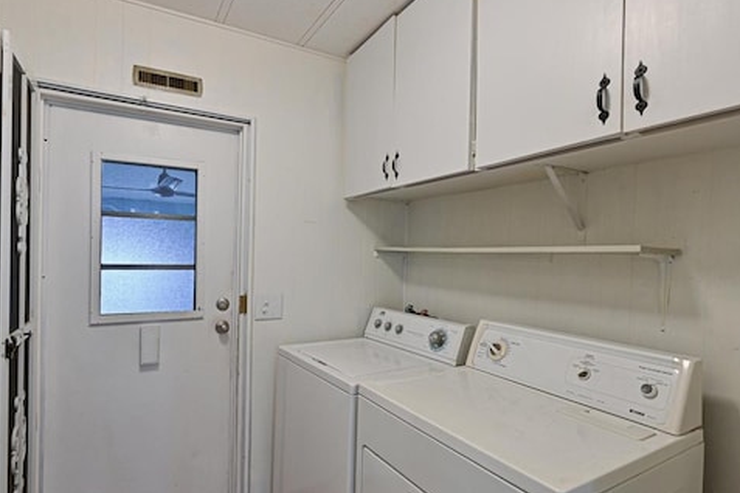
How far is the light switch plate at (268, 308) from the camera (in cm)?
212.7
